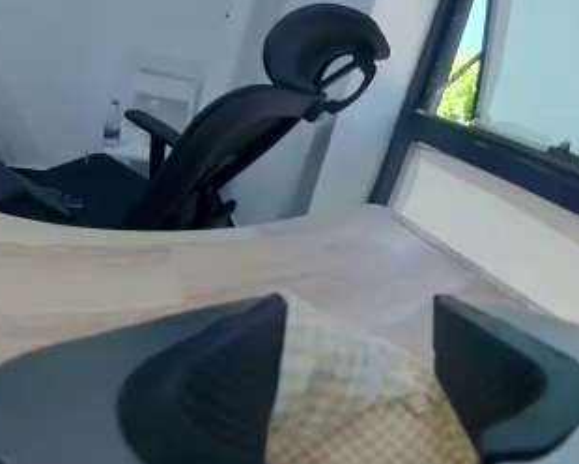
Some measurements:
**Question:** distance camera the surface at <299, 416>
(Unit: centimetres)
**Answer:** Around 16.5 centimetres.

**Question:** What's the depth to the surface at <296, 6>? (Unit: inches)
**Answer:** Looks like 36.9 inches.

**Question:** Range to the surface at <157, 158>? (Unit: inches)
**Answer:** Estimated at 36.2 inches.

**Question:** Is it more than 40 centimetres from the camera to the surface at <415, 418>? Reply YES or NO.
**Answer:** NO

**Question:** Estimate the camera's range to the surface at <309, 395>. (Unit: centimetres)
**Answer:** Maybe 17.8 centimetres.

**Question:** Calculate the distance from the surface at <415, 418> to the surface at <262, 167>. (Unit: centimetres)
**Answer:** About 103.7 centimetres.

